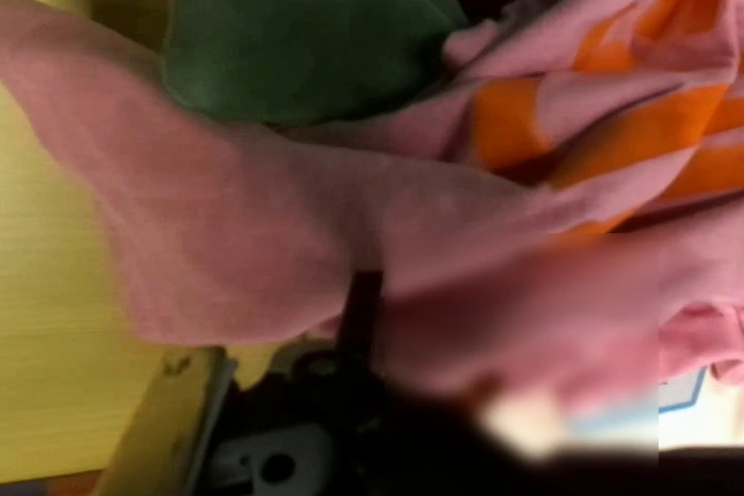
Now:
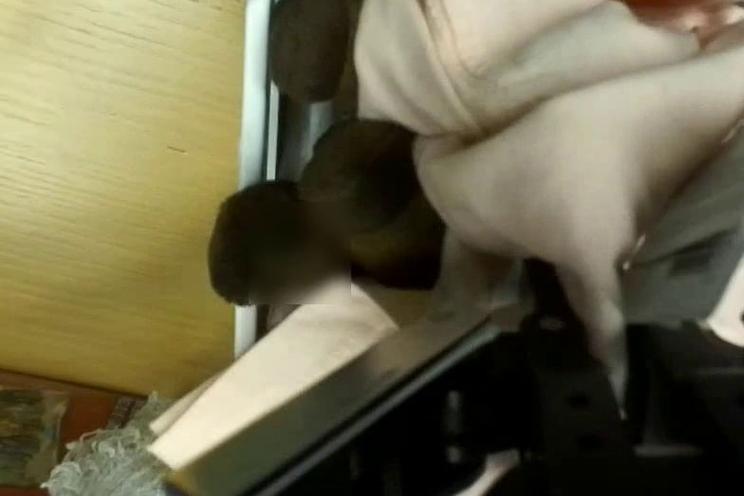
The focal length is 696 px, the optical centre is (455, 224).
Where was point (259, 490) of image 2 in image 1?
on the gripper
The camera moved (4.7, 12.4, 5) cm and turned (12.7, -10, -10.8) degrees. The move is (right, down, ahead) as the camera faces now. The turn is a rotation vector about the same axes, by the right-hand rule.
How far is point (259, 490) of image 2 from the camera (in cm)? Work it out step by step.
Same point in image 1: it moves with the camera, so can't triangulate
Depth ~ 8.4 cm
